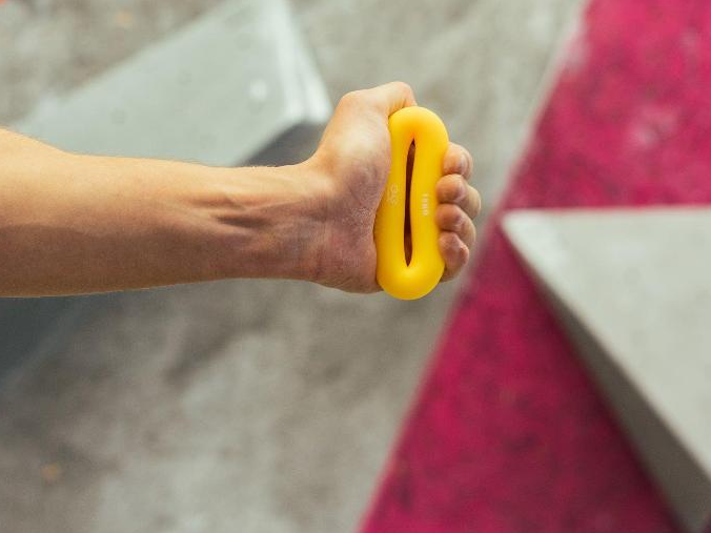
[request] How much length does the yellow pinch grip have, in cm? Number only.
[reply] 10.3
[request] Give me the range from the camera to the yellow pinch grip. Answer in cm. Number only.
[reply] 71.9
